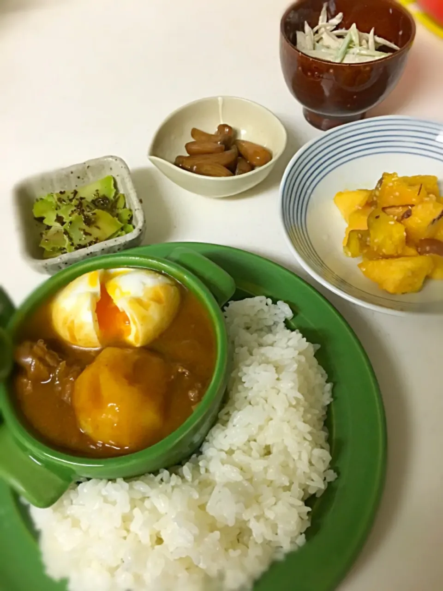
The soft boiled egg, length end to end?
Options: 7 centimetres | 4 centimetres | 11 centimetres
7 centimetres
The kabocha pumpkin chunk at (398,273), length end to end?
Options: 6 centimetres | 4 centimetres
4 centimetres
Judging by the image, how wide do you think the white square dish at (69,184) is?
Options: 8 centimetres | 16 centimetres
8 centimetres
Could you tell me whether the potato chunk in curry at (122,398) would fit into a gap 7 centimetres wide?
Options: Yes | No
Yes
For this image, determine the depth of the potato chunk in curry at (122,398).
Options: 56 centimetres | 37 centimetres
37 centimetres
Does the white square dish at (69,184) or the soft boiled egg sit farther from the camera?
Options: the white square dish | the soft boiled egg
the white square dish
